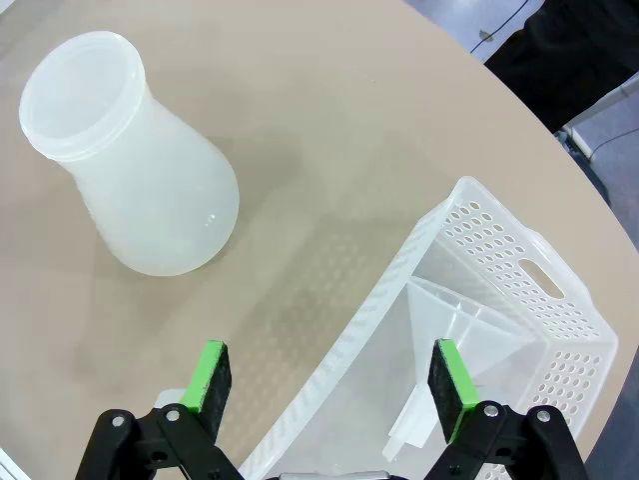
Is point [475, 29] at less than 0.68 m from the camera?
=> No
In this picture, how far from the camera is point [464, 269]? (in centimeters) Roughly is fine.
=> About 29 cm
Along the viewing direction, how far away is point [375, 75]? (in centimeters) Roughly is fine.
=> About 30 cm
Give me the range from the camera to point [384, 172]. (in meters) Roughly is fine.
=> About 0.29 m
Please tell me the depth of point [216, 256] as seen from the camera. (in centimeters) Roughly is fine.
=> About 25 cm
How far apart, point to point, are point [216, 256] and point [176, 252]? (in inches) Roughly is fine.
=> About 2 in
